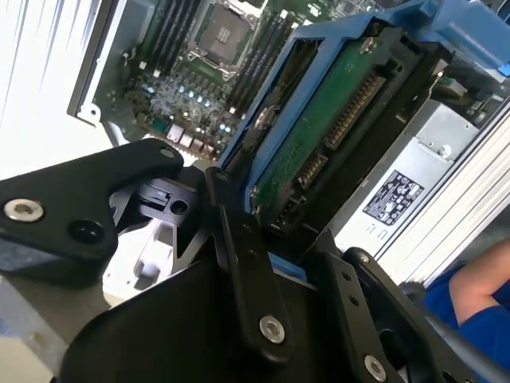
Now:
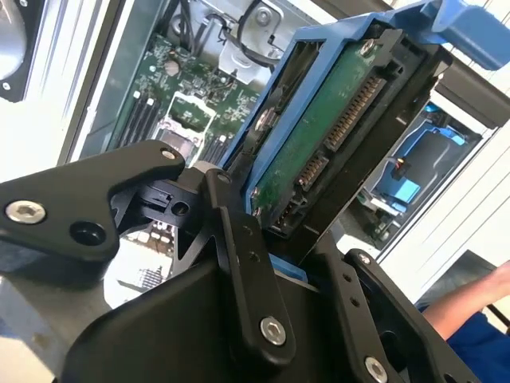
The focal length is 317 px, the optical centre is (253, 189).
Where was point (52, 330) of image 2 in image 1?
on the gripper
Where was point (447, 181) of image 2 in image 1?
out of view
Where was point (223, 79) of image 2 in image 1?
out of view
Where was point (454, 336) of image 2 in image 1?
[501, 292]
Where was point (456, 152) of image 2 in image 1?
out of view
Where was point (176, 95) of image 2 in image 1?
out of view
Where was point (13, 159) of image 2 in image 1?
[35, 53]
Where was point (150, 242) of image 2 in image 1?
[191, 151]
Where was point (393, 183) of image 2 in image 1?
hidden
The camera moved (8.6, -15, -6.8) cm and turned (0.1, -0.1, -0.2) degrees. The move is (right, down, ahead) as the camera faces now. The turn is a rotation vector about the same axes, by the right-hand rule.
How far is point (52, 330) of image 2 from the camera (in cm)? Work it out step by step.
In image 1: it moves with the camera, so can't triangulate
Estimated depth ≈ 5.7 cm
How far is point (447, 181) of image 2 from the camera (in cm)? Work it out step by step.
In image 1: out of view, so can't triangulate
Estimated depth ≈ 38.3 cm
